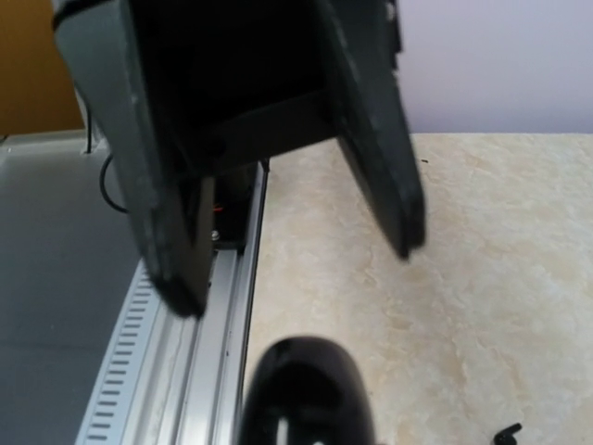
the spot at pixel (x=110, y=295) distance from lens - 0.48 m.
the slotted metal rail at (x=218, y=362) distance from lens - 0.41 m.
the spot at pixel (x=64, y=411) distance from lens - 0.37 m.
the spot at pixel (x=202, y=234) distance from lens - 0.11 m.
the spot at pixel (x=246, y=139) distance from lens - 0.15 m.
the spot at pixel (x=100, y=209) distance from lens - 0.61 m.
